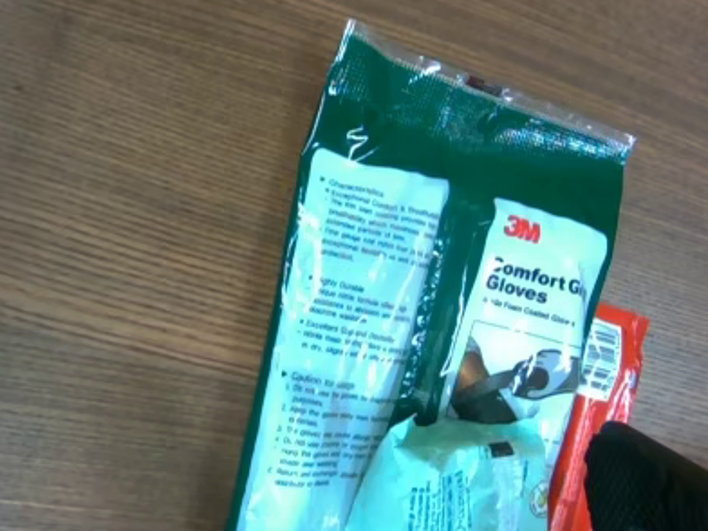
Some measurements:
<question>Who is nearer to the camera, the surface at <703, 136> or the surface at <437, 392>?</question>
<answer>the surface at <437, 392></answer>
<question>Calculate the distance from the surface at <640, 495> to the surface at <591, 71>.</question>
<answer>~21.6 centimeters</answer>
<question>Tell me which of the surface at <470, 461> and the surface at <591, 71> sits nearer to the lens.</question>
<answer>the surface at <470, 461></answer>
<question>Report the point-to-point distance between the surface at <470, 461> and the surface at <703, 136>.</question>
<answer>~18.9 centimeters</answer>
